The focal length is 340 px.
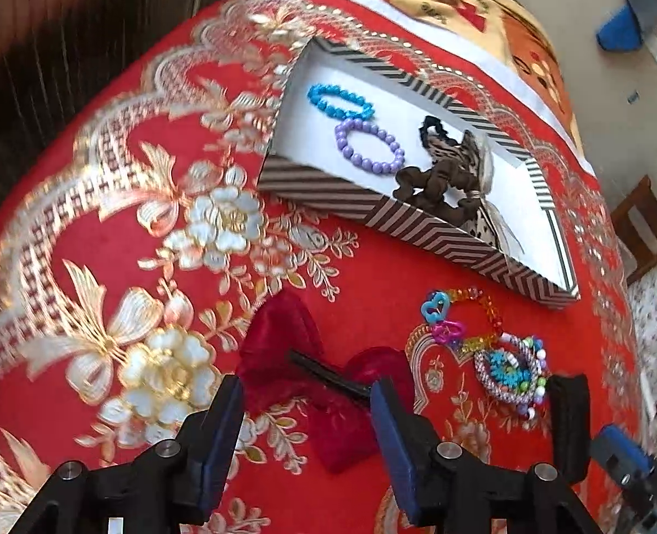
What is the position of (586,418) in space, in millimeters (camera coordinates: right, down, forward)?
(249, 132, 228)

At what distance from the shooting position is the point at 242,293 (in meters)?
0.189

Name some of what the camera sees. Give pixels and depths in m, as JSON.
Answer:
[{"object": "dark red bow clip", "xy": [311, 381], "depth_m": 0.164}]

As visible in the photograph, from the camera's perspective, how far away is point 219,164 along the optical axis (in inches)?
8.88

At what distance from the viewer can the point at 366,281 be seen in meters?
0.227

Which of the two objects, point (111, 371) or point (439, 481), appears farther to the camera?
point (111, 371)

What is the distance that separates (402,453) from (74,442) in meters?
0.156

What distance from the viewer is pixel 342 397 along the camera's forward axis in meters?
0.166

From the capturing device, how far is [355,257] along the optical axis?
23.2 cm

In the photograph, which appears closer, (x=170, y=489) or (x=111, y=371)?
(x=170, y=489)

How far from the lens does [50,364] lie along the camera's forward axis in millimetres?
128

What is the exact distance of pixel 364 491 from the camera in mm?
161

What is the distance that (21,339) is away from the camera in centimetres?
12.5

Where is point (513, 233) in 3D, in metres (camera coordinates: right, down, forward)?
(0.207, -0.042, 0.339)

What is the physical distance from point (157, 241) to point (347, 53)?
0.296 meters

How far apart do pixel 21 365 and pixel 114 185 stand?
127 mm

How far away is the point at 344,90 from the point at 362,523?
1.204ft
